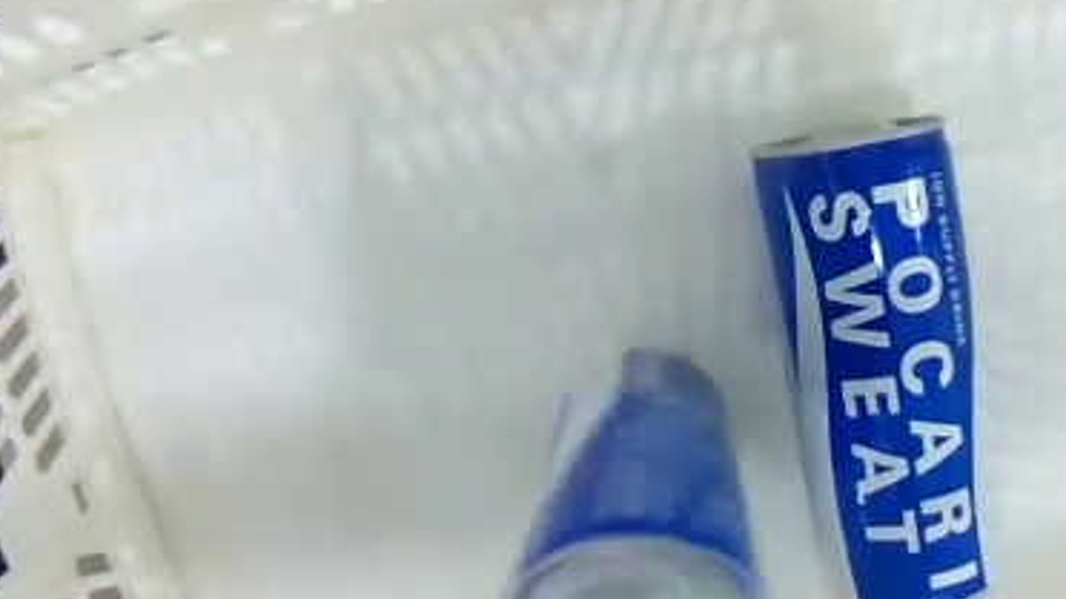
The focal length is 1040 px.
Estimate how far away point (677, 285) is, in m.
0.300
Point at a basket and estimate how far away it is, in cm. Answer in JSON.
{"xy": [202, 196], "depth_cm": 29.1}
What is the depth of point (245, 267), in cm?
29.8
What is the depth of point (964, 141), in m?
0.283
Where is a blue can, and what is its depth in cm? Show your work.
Pixel: (863, 224)
Endpoints: (799, 385), (971, 356)
Size in pixels = sqrt((971 - 799)^2 + (385 - 356)^2) = 174 px
True size: about 4.6 cm
Depth = focal length * true size / size in pixels = 1040 * 4.6 / 174 = 27.5 cm
